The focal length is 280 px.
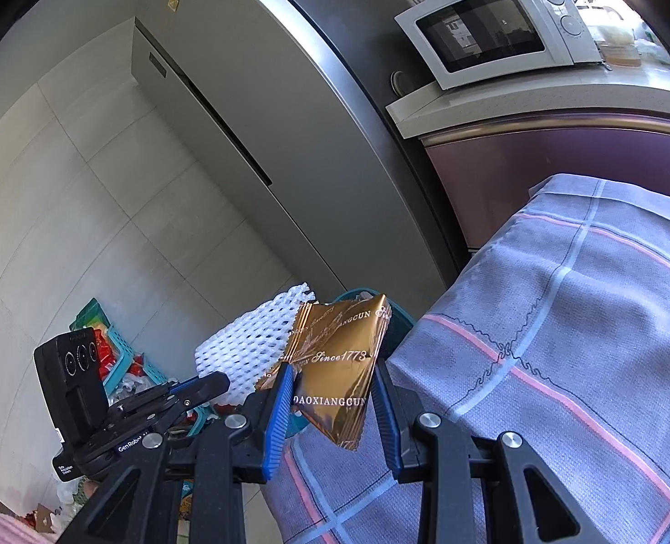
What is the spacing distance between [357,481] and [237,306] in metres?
1.318

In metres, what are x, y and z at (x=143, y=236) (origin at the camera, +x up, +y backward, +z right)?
(0.188, -1.065, -0.875)

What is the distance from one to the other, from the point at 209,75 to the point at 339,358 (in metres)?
0.894

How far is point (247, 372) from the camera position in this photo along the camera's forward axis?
0.206m

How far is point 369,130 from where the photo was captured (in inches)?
20.79

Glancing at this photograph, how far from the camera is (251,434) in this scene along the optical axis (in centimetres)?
7.0

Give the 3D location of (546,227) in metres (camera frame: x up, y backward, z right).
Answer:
(0.046, -0.200, 0.192)

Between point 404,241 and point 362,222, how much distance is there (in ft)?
0.421

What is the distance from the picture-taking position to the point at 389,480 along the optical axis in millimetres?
132

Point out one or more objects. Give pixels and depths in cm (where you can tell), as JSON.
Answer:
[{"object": "foam net", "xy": [246, 345]}, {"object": "gold wrapper", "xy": [337, 363], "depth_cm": 11.0}]

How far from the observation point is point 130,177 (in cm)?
99.7

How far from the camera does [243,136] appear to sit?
790 millimetres

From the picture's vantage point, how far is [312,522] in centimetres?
12.8

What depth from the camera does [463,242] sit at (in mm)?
734

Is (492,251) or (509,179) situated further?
(509,179)

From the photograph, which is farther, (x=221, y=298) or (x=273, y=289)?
(x=273, y=289)

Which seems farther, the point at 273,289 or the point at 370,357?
the point at 273,289

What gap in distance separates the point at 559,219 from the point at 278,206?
36.97 inches
